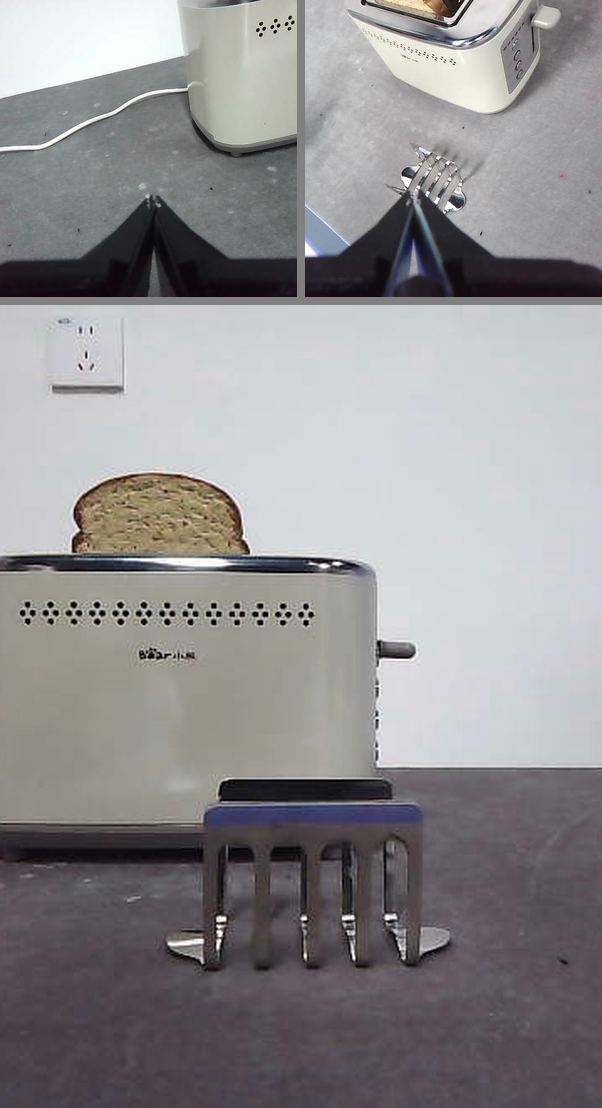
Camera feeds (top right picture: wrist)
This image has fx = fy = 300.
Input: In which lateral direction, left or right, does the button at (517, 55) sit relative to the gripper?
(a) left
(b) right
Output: (b) right
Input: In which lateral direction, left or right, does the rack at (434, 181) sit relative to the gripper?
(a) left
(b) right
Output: (b) right
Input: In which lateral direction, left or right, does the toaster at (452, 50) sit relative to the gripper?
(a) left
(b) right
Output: (b) right
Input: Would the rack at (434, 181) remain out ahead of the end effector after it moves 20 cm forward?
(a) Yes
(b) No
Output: (a) Yes
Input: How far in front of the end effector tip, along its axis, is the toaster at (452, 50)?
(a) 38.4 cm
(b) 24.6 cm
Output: (b) 24.6 cm
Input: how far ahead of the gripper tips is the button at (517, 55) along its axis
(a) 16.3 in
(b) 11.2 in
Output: (b) 11.2 in
